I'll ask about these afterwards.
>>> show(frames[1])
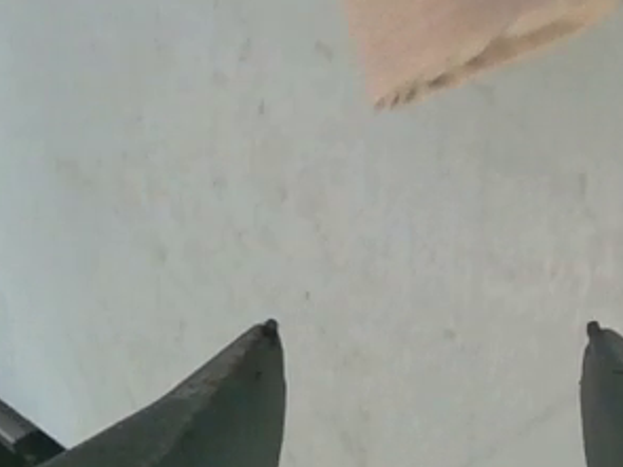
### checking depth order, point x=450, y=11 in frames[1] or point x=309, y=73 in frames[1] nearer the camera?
Point x=450, y=11 in frames[1].

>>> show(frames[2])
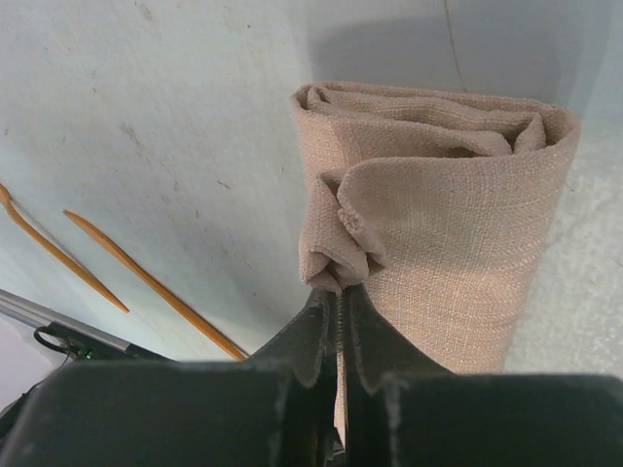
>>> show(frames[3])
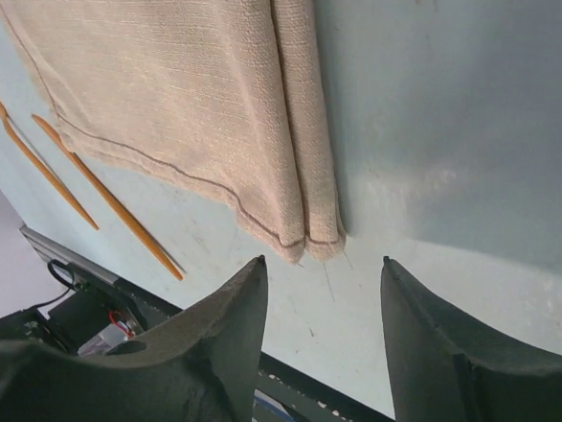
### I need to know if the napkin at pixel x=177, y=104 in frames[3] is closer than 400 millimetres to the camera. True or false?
True.

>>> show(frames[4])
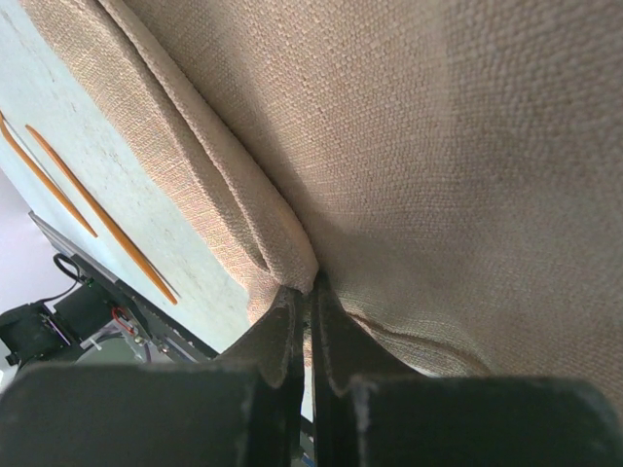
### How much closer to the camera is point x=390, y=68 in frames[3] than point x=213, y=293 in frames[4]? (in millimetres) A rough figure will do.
143 millimetres.

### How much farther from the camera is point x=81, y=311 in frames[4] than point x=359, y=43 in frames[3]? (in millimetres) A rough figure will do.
420 millimetres.

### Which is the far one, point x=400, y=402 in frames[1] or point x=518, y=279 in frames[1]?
Point x=400, y=402 in frames[1].

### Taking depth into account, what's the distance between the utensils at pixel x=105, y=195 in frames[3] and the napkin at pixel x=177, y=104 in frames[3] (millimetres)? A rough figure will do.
Approximately 177 millimetres.

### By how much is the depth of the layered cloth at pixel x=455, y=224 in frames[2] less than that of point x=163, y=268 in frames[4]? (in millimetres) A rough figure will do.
190 millimetres.

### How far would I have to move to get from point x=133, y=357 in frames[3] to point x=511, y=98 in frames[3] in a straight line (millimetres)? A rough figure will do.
Approximately 102 millimetres.

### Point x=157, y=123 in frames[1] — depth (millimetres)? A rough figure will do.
Approximately 342 millimetres.

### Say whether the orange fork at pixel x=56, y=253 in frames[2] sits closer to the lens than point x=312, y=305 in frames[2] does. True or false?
False.

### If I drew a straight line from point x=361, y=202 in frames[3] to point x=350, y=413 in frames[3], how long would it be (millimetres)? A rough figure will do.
Approximately 191 millimetres.

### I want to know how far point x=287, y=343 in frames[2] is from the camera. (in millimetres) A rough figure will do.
Approximately 86 millimetres.

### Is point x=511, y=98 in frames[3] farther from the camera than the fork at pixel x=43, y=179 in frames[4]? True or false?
False.

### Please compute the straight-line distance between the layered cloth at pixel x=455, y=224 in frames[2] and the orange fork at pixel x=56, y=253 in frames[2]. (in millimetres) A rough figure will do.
Approximately 361 millimetres.

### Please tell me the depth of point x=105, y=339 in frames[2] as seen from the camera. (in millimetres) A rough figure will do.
Approximately 511 millimetres.

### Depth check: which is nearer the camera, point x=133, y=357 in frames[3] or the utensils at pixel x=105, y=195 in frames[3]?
Point x=133, y=357 in frames[3].

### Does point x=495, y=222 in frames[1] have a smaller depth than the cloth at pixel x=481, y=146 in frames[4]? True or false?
False.

